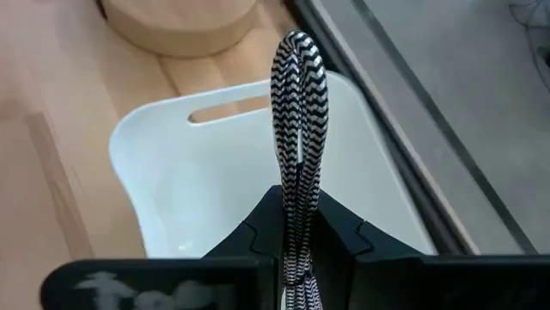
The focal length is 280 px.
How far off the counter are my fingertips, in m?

I'd estimate 0.105 m.

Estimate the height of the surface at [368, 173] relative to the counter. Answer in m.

Its height is 0.053 m.

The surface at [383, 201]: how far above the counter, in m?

Its height is 0.057 m.

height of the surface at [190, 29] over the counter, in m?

It's 0.031 m up.

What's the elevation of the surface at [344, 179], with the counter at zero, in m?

Its height is 0.028 m.

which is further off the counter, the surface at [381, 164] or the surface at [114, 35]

The surface at [381, 164] is higher.

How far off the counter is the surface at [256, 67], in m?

Its height is 0.000 m.

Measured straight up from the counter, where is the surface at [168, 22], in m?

Its height is 0.032 m.

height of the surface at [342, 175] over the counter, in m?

Its height is 0.027 m.

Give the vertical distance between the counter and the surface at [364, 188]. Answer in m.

It's 0.044 m up.

